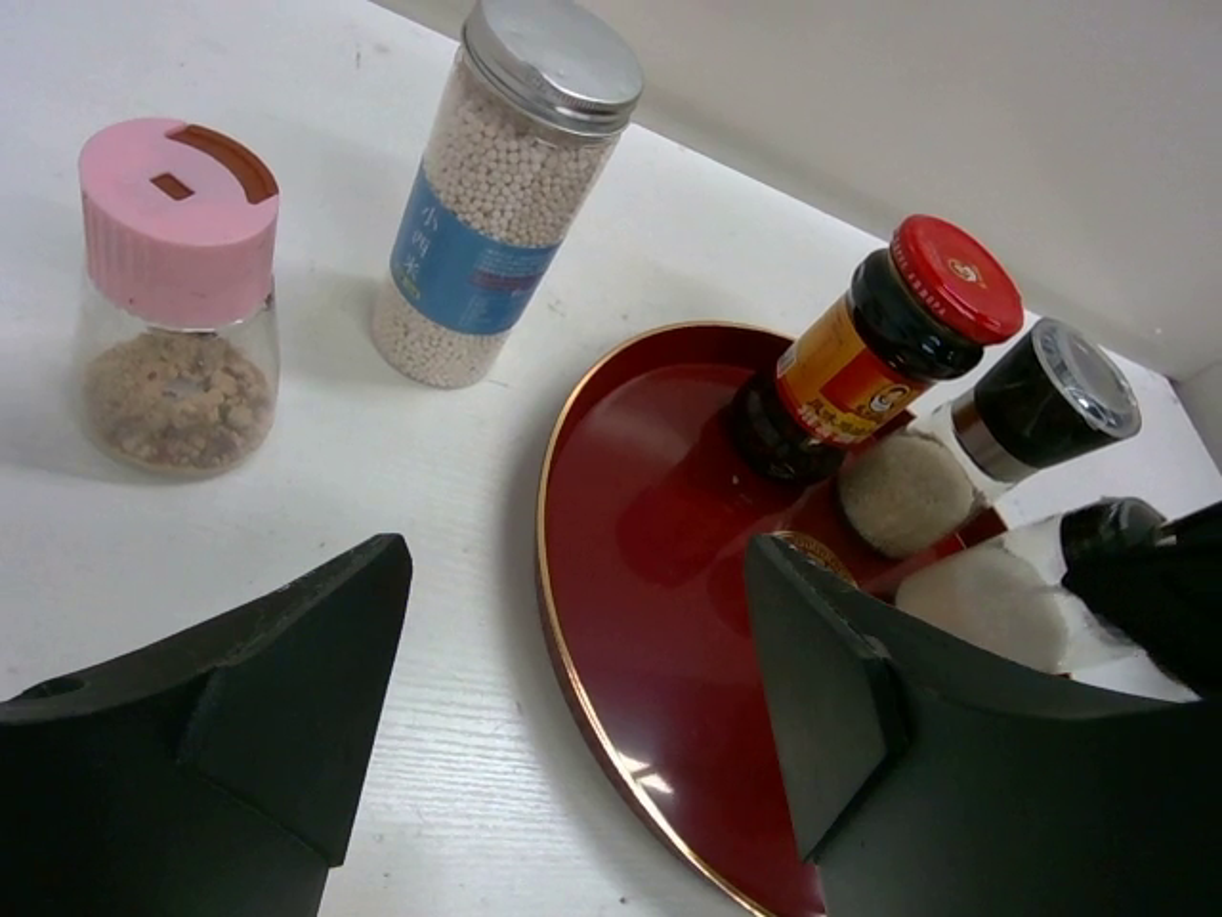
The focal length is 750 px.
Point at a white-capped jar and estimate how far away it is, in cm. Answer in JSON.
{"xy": [545, 85], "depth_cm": 21.8}
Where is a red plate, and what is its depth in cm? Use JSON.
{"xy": [652, 507], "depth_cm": 34.6}
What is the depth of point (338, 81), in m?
0.41
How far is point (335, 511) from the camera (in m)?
0.28
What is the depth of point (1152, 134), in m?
0.56
